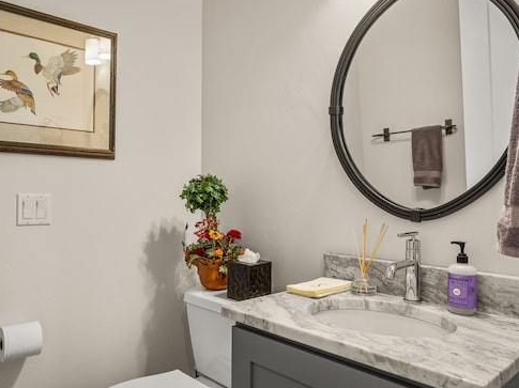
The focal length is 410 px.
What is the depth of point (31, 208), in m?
1.483
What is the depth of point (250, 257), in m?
1.471
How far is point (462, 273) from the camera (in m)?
1.053
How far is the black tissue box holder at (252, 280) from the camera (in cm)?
143.5
